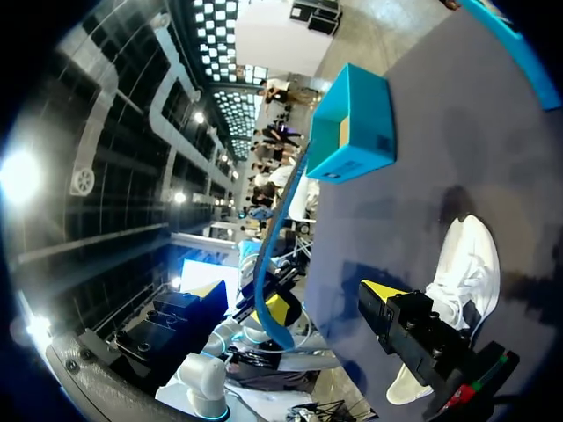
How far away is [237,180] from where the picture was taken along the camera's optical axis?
7481 mm

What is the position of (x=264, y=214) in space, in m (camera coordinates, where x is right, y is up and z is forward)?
(-0.566, 0.040, 3.548)

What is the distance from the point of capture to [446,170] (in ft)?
0.81

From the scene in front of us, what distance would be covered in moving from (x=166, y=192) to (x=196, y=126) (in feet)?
9.70

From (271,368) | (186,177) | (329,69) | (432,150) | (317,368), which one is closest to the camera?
(432,150)

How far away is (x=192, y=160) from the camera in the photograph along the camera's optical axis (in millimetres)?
6321

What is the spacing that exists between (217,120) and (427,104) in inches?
344.40

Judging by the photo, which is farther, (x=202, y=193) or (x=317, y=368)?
(x=202, y=193)

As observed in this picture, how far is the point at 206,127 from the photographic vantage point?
6645 mm

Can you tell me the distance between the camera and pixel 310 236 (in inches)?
136.49

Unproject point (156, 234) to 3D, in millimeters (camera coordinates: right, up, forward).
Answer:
(-4589, -606, 4925)

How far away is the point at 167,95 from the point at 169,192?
332.5cm

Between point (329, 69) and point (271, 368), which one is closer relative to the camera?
point (271, 368)

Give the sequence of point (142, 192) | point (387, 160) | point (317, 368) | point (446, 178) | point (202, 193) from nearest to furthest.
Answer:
point (446, 178), point (387, 160), point (317, 368), point (142, 192), point (202, 193)

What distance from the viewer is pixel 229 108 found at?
21.632ft

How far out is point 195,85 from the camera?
4.94 m

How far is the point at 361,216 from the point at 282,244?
2368 mm

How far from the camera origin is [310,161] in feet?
2.41

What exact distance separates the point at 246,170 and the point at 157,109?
174.95 inches

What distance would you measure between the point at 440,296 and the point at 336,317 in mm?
511

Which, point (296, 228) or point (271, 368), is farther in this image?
point (296, 228)

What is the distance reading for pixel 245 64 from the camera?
421.7 centimetres

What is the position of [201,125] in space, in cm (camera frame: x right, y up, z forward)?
(-381.8, 374.8, 628.5)
